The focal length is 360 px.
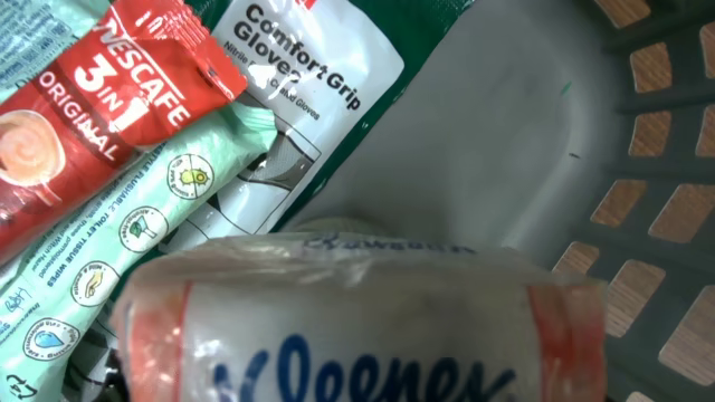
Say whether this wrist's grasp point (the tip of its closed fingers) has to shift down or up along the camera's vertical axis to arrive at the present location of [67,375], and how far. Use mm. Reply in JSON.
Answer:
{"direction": "down", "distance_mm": 23}

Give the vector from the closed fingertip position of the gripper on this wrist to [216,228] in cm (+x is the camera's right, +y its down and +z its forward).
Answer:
(-4.8, -2.5, 2.9)

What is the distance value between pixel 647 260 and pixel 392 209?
0.289ft

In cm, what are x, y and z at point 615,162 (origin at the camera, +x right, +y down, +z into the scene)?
(10.4, -1.6, 14.5)

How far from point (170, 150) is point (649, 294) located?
0.148 m

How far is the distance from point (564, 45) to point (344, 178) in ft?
0.346

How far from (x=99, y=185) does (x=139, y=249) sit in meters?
0.020

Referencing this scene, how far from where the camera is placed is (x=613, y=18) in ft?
0.437

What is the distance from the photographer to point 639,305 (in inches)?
4.35

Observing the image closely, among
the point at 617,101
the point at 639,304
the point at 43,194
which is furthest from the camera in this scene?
the point at 617,101

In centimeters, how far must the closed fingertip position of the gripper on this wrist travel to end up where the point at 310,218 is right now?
6.0

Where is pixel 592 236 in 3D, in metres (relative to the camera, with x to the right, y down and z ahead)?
(0.089, 0.013, 0.138)

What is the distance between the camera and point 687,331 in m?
0.098

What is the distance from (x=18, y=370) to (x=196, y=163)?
0.241 feet

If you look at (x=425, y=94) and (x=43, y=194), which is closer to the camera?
(x=43, y=194)

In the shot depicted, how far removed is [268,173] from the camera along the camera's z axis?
0.126m

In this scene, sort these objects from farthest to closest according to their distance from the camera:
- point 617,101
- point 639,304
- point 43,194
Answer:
point 617,101 > point 639,304 > point 43,194

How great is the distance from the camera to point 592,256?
13.3cm

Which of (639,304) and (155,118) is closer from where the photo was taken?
(155,118)

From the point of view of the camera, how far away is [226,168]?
10.7cm

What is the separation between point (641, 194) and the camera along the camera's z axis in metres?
0.129

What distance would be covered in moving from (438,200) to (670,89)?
9.1cm

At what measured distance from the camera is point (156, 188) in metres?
0.100

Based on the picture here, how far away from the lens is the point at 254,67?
4.92 inches

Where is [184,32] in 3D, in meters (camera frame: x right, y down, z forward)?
(-0.044, -0.043, 0.092)

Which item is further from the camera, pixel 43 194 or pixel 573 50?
pixel 573 50

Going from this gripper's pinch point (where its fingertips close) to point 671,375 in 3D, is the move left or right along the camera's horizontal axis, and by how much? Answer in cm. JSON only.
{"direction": "right", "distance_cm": 8.4}
